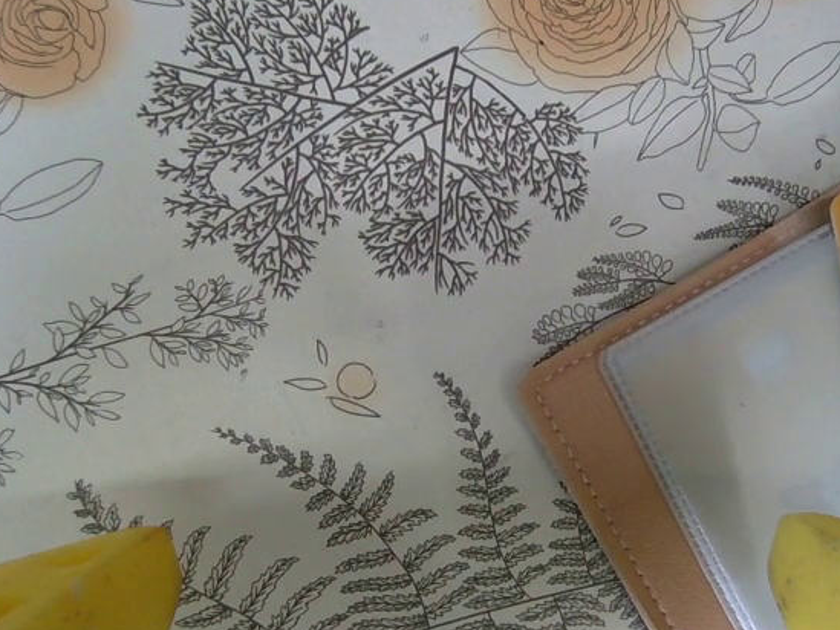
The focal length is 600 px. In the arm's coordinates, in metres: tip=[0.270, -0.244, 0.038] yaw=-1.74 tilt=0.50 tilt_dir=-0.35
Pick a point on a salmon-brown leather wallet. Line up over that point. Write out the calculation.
Salmon-brown leather wallet: pixel (583, 427)
Where the gripper would land: (460, 512)
Gap right in the image ≈ 0.025 m
Gap up in the image ≈ 0.016 m
Image right, in the arm's axes = (cos(yaw), sin(yaw)) = (cos(-1.74), sin(-1.74)) = (-0.168, -0.986)
Image up, in the arm's axes = (-sin(yaw), cos(yaw)) = (0.986, -0.168)
Move = gap right × image right + gap up × image up = 0.025 × (-0.168, -0.986) + 0.016 × (0.986, -0.168) = (0.012, -0.027) m
New position = tip + move = (0.270, -0.244) + (0.012, -0.027) = (0.282, -0.271) m
Length of the move = √(0.012² + (-0.027)²) = 0.030 m
Lined up before moving (within 0.02 m)? 0.030 ≥ 0.02, so no
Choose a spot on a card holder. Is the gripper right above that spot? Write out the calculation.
Card holder: pixel (664, 534)
Where the gripper would land: (460, 512)
Gap right in the image ≈ 0.040 m
Gap up in the image ≈ -0.005 m
Image right, in the arm's axes = (cos(yaw), sin(yaw)) = (cos(-1.74), sin(-1.74)) = (-0.168, -0.986)
Image up, in the arm's axes = (-sin(yaw), cos(yaw)) = (0.986, -0.168)
Move = gap right × image right + gap up × image up = 0.040 × (-0.168, -0.986) + (-0.005) × (0.986, -0.168) = (-0.012, -0.039) m
New position = tip + move = (0.270, -0.244) + (-0.012, -0.039) = (0.258, -0.283) m
Length of the move = √((-0.012)² + (-0.039)²) = 0.041 m
Lined up (within 0.02 m)? 0.041 ≥ 0.02, so no
